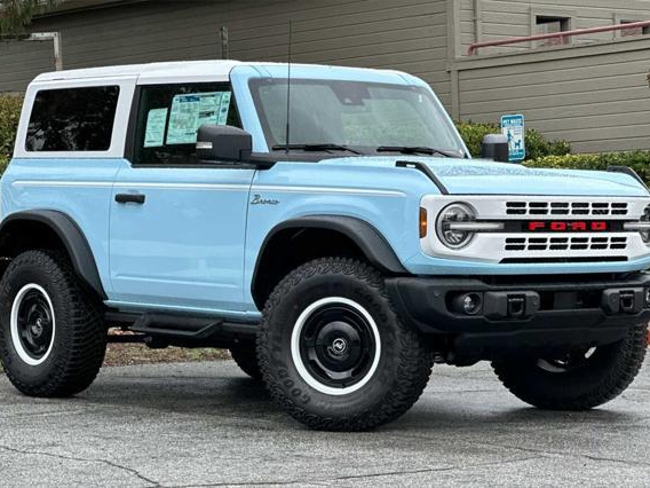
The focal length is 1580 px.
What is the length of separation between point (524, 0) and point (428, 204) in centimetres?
1630

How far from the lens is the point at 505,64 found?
2139 cm

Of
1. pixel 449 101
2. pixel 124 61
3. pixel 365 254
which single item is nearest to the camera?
pixel 365 254

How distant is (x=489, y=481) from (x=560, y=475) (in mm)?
363

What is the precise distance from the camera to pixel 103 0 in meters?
27.2

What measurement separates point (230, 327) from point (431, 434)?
1370mm

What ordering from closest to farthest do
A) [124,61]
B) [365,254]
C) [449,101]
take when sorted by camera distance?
[365,254] < [449,101] < [124,61]

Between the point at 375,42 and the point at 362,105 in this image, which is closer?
the point at 362,105

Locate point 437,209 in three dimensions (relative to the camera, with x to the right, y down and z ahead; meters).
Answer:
(0.56, -0.17, 7.83)

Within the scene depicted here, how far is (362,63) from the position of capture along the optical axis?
23875 mm

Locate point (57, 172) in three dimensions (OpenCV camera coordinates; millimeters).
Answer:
(-1672, -448, 9905)

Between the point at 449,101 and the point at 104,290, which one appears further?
the point at 449,101

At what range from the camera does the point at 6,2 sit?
20294 mm

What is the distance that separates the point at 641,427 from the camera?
28.0ft

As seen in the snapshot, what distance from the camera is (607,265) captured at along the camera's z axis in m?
8.41

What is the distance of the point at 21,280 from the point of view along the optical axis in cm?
1004

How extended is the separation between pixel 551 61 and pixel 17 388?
12281 millimetres

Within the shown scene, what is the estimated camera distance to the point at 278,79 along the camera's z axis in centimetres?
918

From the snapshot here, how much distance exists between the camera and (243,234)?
8.71 metres

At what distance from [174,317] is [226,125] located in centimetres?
121

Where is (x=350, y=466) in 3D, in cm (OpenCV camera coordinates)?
(12, 100, 713)

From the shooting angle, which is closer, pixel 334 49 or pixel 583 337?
pixel 583 337

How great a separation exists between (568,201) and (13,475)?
10.4 feet
